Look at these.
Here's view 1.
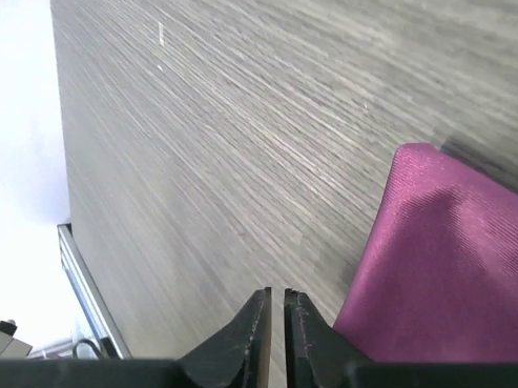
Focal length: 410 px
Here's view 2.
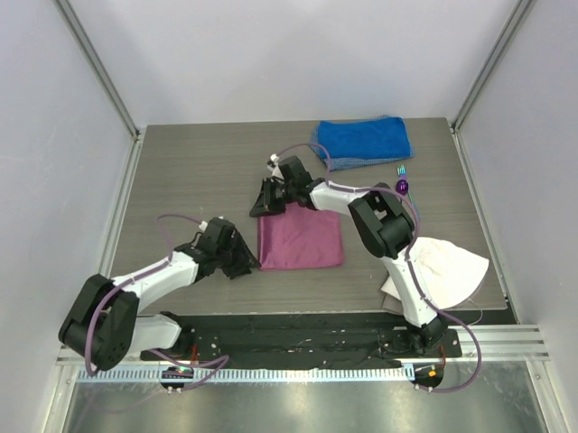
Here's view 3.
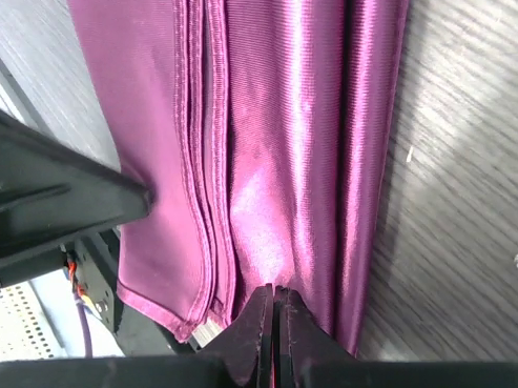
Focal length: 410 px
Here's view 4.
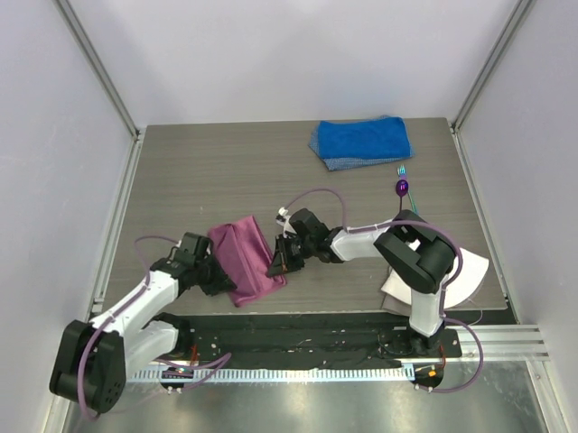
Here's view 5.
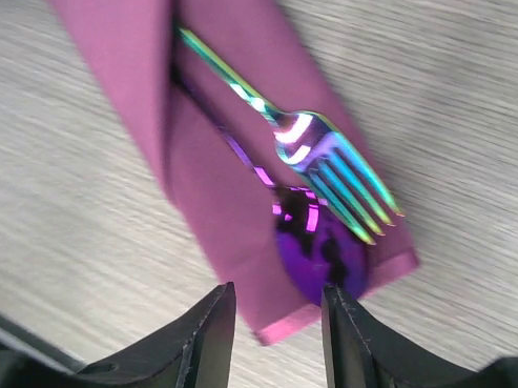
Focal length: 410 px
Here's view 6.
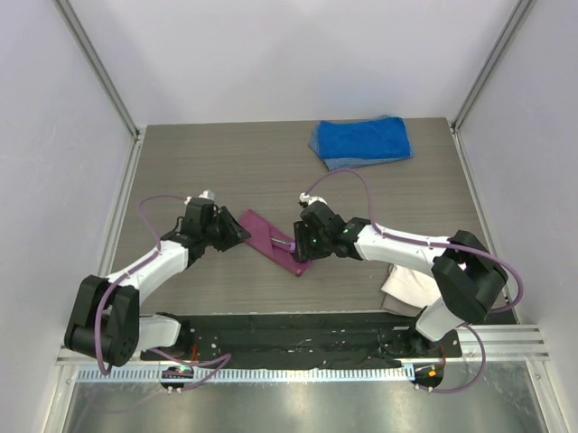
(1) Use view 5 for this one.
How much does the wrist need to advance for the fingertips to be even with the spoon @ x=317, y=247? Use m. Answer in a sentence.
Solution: The remaining forward travel before the fingers are even with the spoon @ x=317, y=247 is 0.027 m.
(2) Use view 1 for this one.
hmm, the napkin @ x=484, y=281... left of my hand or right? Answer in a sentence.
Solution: With respect to the fingers, the napkin @ x=484, y=281 is located on the right.
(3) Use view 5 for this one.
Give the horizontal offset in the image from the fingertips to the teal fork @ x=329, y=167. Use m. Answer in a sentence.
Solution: The horizontal offset in the image from the tool tip to the teal fork @ x=329, y=167 is 0.020 m to the right.
